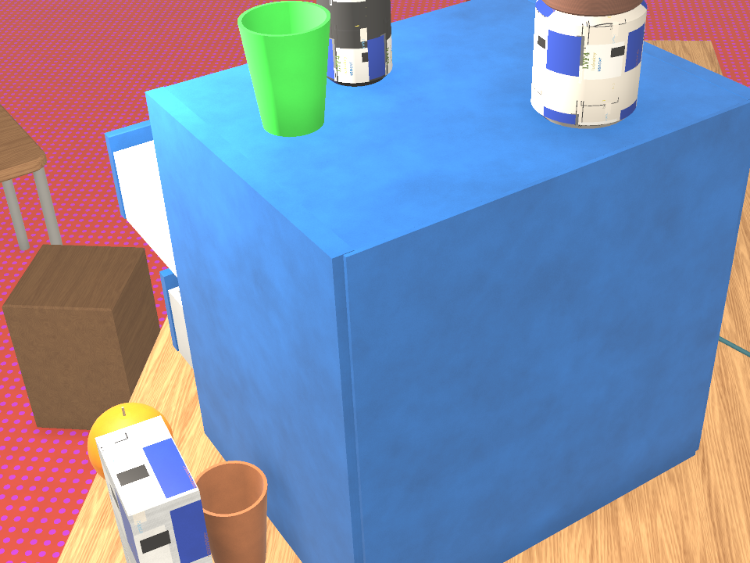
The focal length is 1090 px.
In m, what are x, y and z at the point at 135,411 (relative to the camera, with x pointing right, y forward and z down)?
(-0.231, 1.051, 0.126)

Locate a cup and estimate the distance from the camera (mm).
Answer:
(287, 64), 793 mm

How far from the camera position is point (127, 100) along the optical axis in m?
3.903

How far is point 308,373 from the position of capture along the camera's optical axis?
804mm

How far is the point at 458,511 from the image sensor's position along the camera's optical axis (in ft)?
2.958

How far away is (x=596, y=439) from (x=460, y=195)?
0.322 meters

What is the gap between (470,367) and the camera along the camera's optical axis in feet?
2.689

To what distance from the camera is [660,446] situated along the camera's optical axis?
1.034 metres

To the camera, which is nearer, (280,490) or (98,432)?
(280,490)

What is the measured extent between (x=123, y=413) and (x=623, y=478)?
0.479m

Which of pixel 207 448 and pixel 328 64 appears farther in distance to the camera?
pixel 207 448

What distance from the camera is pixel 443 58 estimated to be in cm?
94.4

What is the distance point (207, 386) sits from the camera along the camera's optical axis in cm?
106.1

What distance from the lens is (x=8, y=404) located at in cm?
257.1

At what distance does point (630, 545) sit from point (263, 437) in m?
0.347

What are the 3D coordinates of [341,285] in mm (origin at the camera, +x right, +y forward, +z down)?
(-22, 711, 3)

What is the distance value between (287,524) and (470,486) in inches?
7.44

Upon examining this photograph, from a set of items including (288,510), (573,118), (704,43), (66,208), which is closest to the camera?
(573,118)
